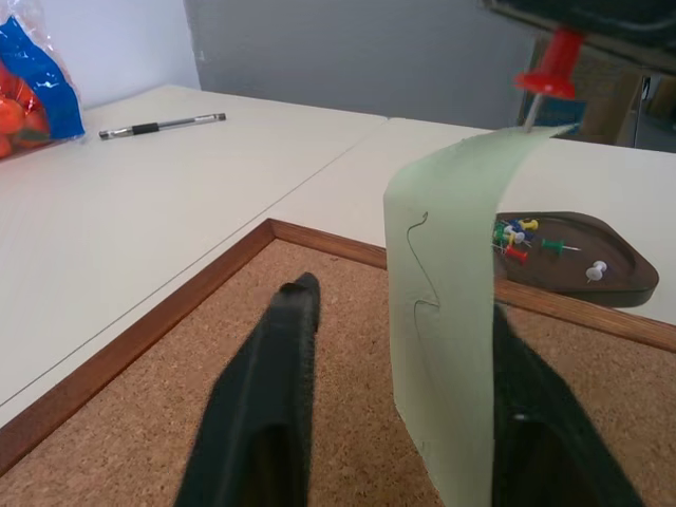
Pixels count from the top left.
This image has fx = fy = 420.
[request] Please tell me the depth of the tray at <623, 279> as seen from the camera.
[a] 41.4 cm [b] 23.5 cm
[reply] b
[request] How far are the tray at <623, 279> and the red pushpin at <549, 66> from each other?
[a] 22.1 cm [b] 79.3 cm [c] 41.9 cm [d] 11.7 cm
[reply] a
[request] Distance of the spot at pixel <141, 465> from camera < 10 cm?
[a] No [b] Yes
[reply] a
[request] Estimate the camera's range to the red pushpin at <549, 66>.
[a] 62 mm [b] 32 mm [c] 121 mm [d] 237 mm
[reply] a
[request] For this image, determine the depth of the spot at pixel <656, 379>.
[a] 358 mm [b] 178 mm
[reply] b
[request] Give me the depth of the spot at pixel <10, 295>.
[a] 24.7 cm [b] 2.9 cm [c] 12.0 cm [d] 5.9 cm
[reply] a
